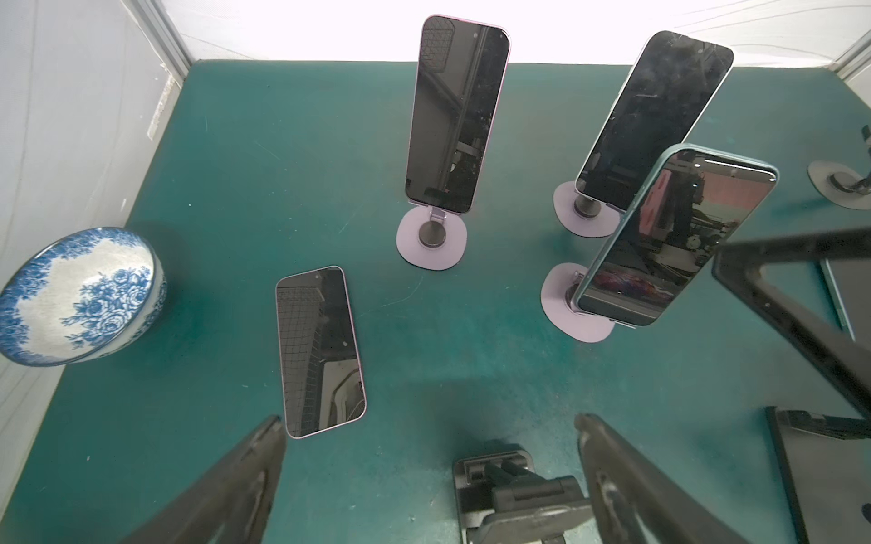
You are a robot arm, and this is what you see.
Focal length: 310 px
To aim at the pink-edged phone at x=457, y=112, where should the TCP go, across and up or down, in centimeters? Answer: 1.9 cm right, 7.9 cm up
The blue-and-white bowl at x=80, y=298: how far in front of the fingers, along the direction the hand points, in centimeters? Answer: 18.6 cm
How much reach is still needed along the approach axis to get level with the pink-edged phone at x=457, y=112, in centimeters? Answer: 18.5 cm
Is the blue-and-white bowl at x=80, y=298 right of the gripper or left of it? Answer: Left
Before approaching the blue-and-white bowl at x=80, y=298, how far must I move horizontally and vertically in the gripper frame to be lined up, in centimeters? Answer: 34.0 cm left, 7.5 cm down
